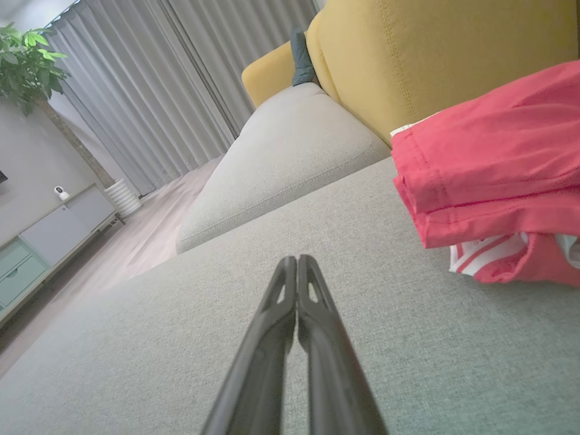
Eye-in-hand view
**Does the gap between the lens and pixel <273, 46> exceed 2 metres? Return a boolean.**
true

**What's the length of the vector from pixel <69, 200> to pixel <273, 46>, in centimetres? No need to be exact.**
257 centimetres

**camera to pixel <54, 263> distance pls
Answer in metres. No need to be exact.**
2.22 metres

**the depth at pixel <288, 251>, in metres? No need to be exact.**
0.32 metres

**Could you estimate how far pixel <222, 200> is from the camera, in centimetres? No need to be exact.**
72 centimetres

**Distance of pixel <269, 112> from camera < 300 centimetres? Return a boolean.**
true

